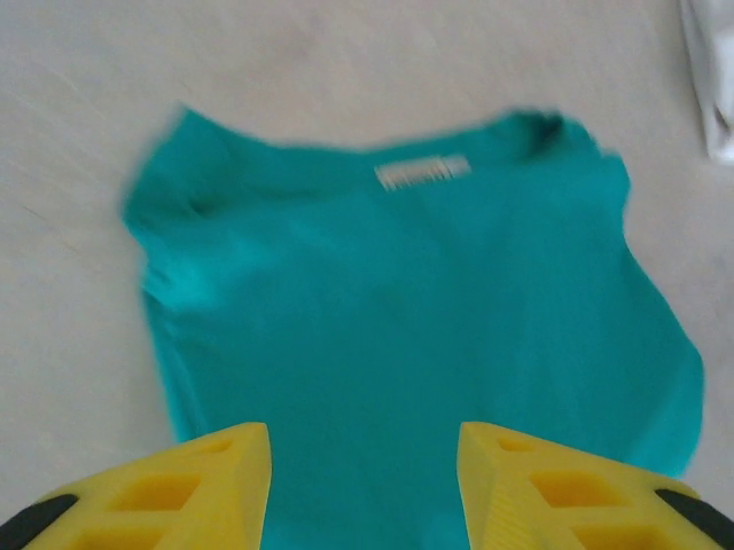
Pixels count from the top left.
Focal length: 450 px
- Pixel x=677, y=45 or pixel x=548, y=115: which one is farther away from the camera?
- pixel x=677, y=45
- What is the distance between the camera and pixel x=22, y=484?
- 15.5 cm
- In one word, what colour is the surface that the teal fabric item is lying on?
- Grey
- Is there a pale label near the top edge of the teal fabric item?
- Yes, there is.
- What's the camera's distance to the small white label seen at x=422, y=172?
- 21.8 cm
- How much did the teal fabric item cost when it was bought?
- Can't tell from the photo.
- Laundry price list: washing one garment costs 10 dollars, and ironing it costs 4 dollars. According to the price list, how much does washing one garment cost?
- Washing one garment costs 10 dollars.
